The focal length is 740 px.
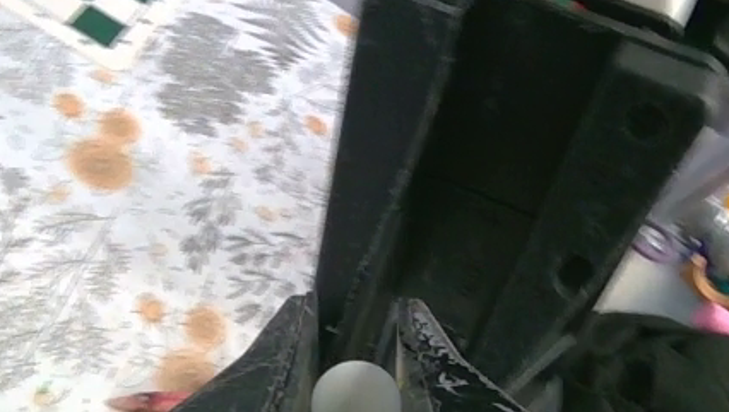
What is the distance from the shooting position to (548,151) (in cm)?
16.5

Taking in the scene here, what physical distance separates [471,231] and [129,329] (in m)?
0.344

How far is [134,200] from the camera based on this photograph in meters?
0.528

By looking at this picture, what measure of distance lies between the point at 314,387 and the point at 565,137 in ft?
0.268

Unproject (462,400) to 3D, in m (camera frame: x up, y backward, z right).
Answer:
(-0.024, -0.089, 0.012)

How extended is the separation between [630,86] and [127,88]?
513 mm

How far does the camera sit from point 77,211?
498 mm

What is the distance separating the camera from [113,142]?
0.549 metres

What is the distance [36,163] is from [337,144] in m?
0.407

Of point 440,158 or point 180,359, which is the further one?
point 180,359

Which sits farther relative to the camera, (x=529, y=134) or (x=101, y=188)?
(x=101, y=188)

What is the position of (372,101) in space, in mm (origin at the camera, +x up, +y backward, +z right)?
(22, -156, 2)

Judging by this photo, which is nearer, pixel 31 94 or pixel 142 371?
pixel 142 371

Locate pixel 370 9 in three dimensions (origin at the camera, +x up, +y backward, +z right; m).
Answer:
(0.040, -0.150, 0.001)

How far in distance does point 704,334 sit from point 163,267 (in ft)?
1.693

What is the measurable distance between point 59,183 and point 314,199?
0.677 feet

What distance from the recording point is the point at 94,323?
0.458 m

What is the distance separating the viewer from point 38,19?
0.578m

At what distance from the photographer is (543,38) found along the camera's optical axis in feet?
0.495

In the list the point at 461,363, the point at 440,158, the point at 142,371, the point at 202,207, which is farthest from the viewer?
the point at 202,207

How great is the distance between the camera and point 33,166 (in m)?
0.500

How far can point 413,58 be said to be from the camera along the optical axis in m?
0.150

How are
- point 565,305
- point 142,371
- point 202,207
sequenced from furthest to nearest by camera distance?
point 202,207
point 142,371
point 565,305
